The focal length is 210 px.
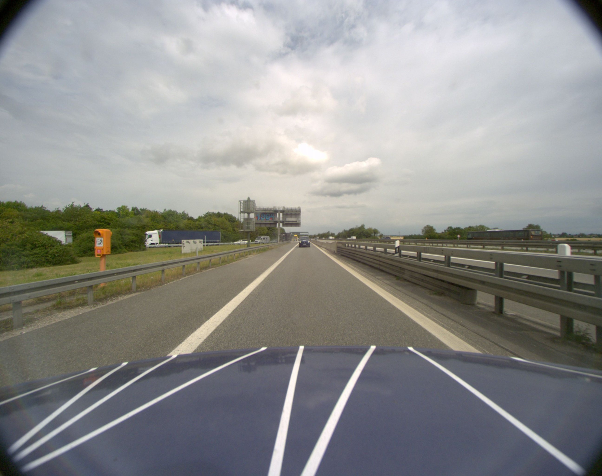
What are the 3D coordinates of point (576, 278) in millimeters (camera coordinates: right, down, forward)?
(3407, 471, 2628)

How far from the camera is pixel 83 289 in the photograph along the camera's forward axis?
5.02m

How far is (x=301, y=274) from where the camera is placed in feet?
31.3

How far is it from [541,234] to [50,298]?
183 feet

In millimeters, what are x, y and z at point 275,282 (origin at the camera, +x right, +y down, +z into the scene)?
(-1010, 1569, 7995)

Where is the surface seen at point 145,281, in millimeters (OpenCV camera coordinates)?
(-6026, 1566, 8125)

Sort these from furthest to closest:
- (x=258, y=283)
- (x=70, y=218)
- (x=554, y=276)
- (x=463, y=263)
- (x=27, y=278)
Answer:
(x=70, y=218) > (x=27, y=278) > (x=258, y=283) > (x=463, y=263) > (x=554, y=276)

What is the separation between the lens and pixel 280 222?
209 ft

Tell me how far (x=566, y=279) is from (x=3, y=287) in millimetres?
16294

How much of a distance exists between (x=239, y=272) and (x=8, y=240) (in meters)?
17.3

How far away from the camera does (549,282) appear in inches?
114

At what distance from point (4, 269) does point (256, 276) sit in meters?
17.7

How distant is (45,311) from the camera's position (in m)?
5.40

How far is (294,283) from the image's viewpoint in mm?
7564

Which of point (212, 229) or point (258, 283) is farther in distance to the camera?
point (212, 229)

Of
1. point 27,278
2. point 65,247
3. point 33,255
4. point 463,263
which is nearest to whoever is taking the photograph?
point 463,263

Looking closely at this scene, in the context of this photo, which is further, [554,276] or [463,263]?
[463,263]

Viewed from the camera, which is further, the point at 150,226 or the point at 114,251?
the point at 150,226

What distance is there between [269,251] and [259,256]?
7.50 m

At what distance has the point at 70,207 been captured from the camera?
46.5m

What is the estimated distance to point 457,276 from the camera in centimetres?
502

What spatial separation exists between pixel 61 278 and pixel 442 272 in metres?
15.5

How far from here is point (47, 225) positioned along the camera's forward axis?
1744 inches
